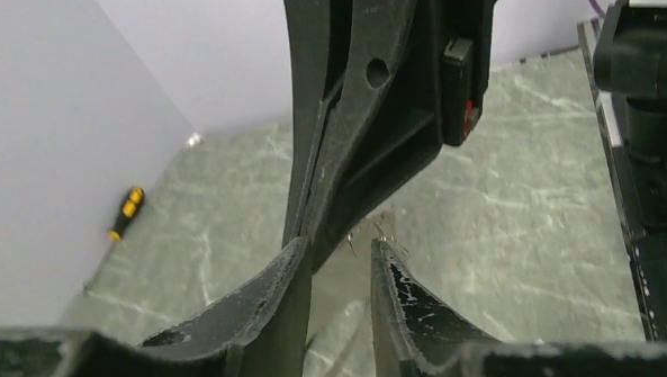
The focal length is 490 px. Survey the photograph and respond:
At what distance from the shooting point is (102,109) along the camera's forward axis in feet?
2.648

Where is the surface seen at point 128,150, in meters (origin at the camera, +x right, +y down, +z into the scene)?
(-0.345, -0.065, 0.840)

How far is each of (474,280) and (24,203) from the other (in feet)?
1.970

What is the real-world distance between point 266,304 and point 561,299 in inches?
14.10

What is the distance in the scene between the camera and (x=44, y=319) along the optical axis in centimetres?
67.9

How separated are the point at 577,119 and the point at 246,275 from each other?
0.420 metres

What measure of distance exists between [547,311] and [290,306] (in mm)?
339

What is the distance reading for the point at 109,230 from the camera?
787 mm

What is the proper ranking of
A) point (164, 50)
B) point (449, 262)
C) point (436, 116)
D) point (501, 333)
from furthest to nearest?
point (164, 50) > point (449, 262) > point (501, 333) > point (436, 116)

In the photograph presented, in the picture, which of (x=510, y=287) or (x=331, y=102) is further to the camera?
(x=510, y=287)

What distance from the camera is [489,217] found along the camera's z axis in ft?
1.576

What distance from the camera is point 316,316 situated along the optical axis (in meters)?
0.485

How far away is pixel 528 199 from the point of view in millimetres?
475

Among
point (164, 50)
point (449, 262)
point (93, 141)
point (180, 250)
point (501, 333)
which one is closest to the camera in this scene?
point (501, 333)

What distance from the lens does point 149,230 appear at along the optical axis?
0.764m

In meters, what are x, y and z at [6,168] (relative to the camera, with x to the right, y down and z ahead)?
(-0.433, -0.027, 0.664)

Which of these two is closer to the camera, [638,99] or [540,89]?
[638,99]

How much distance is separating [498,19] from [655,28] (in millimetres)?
361

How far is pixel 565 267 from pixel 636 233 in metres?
0.064

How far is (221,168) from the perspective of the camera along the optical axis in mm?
813

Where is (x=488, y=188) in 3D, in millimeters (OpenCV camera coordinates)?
(166, 0, 510)

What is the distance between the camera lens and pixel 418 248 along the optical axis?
492 mm

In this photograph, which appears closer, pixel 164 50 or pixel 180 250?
pixel 180 250
